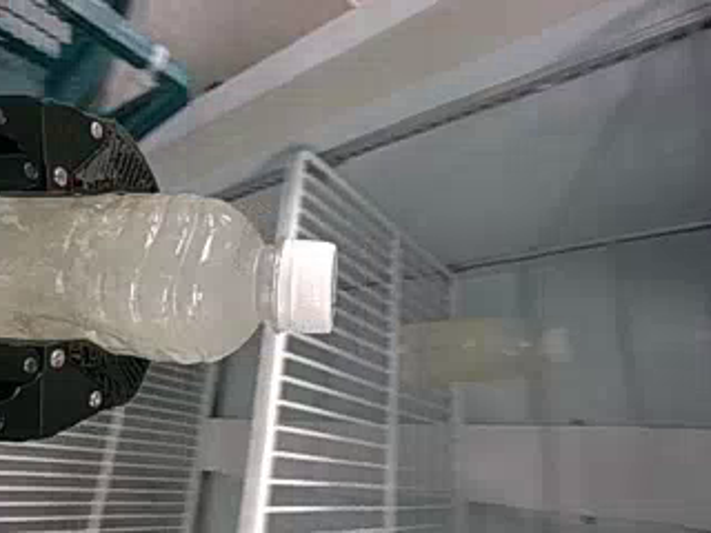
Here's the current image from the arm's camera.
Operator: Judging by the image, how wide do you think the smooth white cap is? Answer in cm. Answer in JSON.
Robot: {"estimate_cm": 1.8}
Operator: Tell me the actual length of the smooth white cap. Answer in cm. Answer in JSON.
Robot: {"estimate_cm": 2.9}
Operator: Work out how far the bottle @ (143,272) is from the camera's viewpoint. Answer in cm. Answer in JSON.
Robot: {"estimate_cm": 13.9}
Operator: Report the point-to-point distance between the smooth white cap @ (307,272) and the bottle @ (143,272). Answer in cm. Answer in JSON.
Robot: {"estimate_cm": 4.9}
